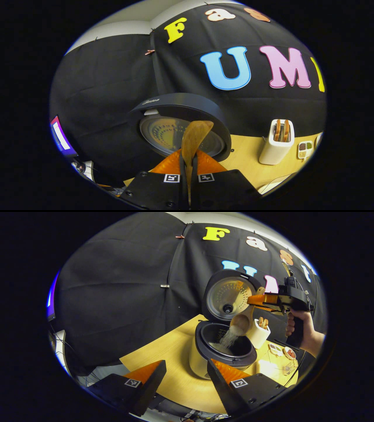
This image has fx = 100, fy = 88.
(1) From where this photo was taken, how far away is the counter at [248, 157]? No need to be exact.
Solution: 35 cm, roughly.
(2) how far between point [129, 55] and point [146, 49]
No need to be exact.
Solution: About 28 cm.
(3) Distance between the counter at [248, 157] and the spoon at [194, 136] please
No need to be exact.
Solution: Looks like 49 cm.
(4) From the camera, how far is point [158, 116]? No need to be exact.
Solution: About 15 cm from the camera.
